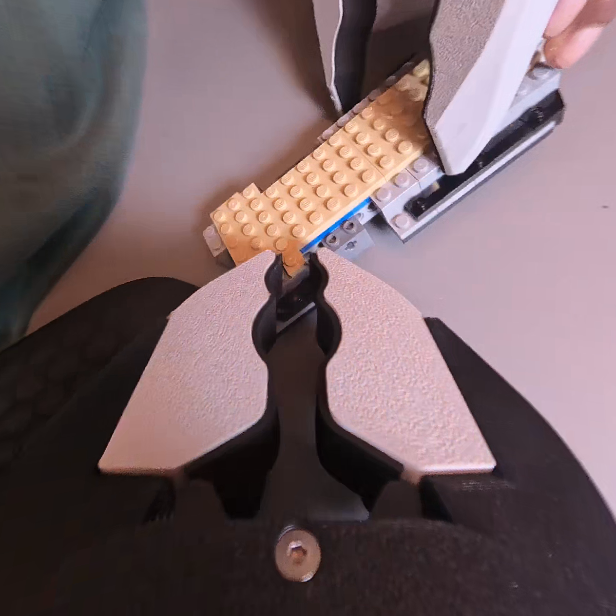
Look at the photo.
Where along the depth axis is the model at pixel (326, 191), counting from the camera, in cm? Roughly is fine.
Answer: 15 cm
In this picture, how far from the camera is the small tan plate at pixel (292, 261), in cm? Roughly is fine.
Answer: 15 cm
Depth of the point at (428, 4) from the viewer, in cm? Roughly is fine.
Answer: 16 cm
Estimate the true distance between the model at pixel (326, 191) and the point at (602, 449). I need it in cm. Roughly is fine.
Answer: 12 cm
what is distance of the point at (436, 308) to the camera
I need it in cm. Roughly is fine.
Answer: 15 cm
